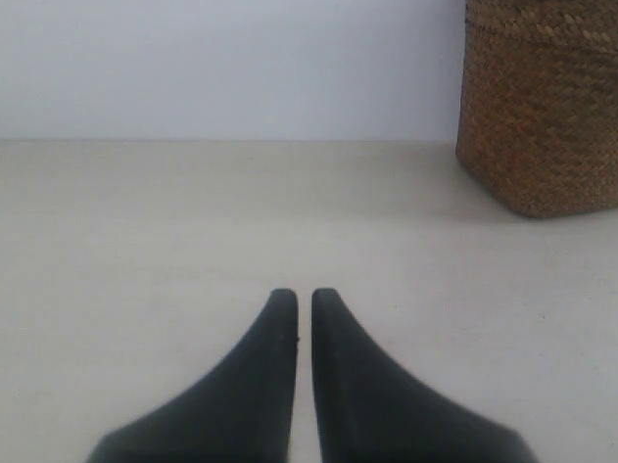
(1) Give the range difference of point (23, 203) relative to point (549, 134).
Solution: Point (23, 203) is farther by 7.7 cm.
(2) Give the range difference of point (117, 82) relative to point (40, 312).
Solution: Point (117, 82) is farther by 22.8 cm.
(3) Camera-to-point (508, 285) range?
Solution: Looks like 40.6 cm.
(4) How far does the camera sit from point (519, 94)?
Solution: The camera is 43.8 cm from point (519, 94).
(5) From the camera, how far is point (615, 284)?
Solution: 40.6 cm.
